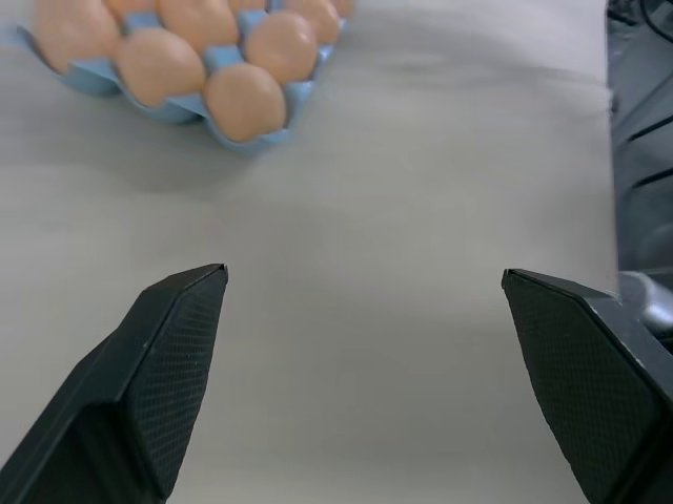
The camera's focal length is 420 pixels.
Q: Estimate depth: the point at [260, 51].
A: Looks like 0.247 m.
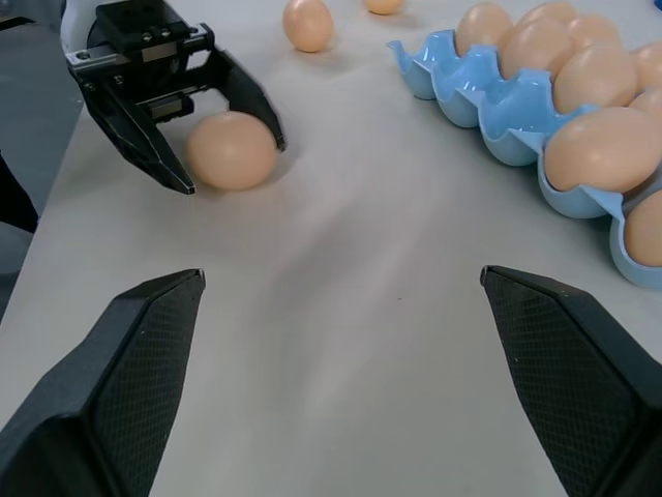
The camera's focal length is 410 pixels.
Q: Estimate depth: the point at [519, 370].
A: Looks like 0.086 m.
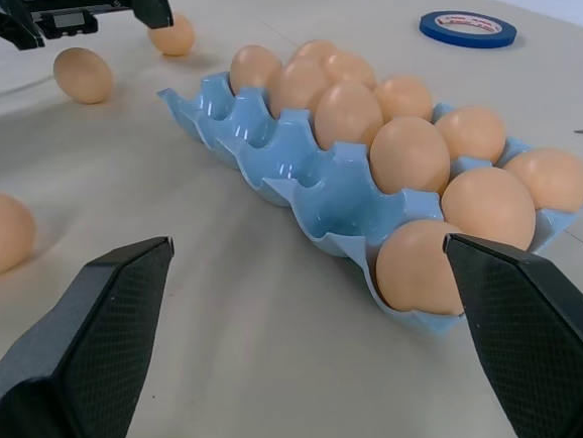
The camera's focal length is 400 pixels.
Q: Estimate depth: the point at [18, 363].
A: Looks like 0.056 m.
